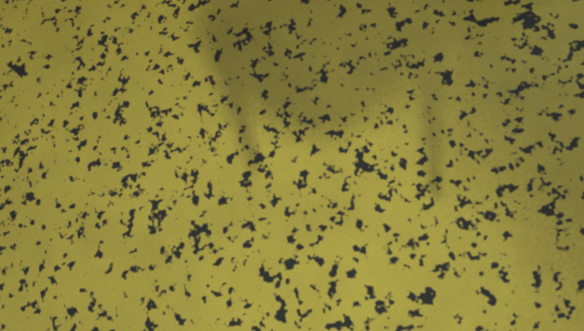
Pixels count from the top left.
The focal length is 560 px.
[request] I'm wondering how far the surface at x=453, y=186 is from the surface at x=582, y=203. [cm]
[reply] ~5.6 cm
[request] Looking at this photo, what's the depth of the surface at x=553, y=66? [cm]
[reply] Its depth is about 25.8 cm.
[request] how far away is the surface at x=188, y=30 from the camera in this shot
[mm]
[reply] Approximately 318 mm.
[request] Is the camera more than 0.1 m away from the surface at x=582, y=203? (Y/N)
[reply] Y
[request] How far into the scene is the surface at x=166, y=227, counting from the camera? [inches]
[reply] 11.4 in from the camera.
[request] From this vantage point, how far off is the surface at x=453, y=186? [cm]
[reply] The camera is 25.7 cm from the surface at x=453, y=186.
